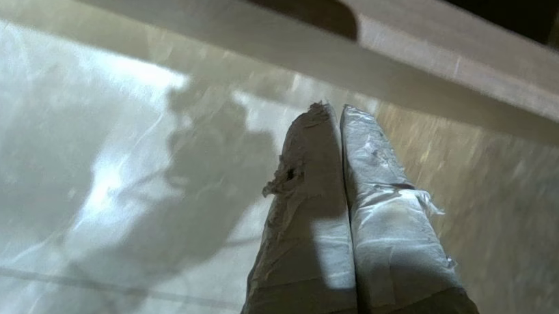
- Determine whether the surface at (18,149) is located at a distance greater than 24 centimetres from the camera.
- yes
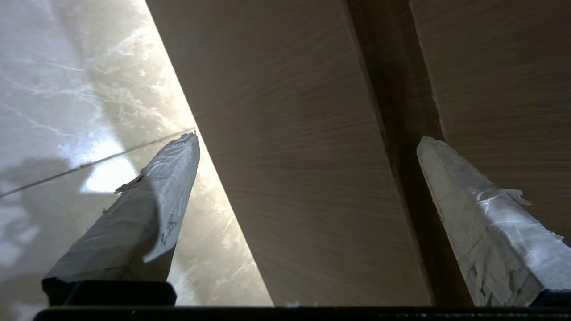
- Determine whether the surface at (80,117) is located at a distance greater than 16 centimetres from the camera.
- yes
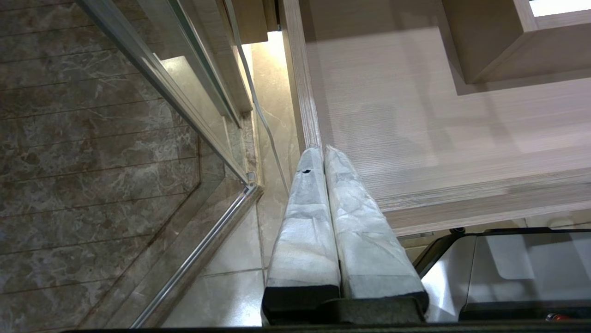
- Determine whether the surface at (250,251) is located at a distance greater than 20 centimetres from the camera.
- yes
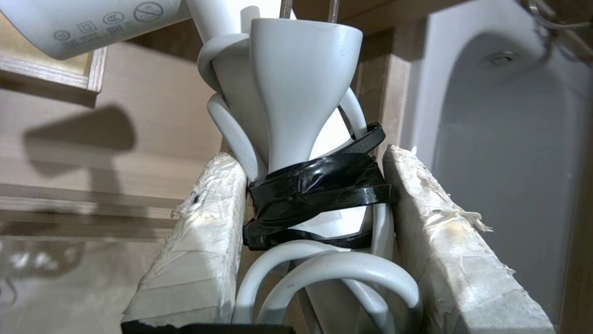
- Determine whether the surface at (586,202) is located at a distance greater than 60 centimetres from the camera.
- yes
